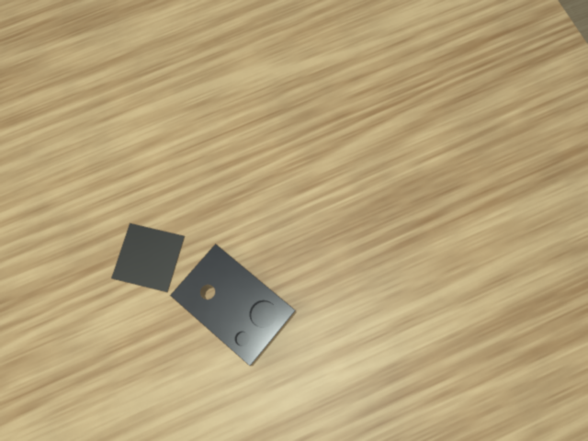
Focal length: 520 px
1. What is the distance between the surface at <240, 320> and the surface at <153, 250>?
4.2 inches
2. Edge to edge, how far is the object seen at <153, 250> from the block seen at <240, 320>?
0.4 inches
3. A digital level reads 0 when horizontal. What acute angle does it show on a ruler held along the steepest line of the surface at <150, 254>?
0 degrees
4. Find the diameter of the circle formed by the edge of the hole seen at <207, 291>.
0.5 inches
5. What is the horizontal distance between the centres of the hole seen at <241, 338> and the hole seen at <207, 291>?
1.9 inches
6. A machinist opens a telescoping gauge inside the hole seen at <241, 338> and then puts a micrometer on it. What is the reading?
0.5 inches
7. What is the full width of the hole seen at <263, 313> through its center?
0.9 inches
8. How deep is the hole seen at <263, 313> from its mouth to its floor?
0.5 inches
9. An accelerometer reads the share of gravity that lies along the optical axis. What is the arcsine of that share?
75 degrees
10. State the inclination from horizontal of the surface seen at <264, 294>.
0 degrees
